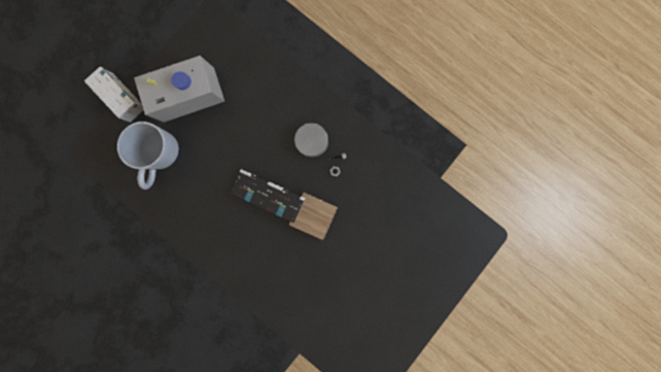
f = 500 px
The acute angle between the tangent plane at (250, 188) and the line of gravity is 78 degrees.
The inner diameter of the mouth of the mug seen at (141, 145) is 7.3 centimetres.
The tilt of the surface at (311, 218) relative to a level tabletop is 0 degrees.
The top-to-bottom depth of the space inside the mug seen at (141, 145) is 6.6 centimetres.
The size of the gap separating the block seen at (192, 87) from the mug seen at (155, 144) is 1.2 centimetres.
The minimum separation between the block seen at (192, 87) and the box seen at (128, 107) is 2.3 centimetres.
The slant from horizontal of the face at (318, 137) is 0 degrees.
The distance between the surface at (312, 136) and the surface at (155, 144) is 28.1 centimetres.
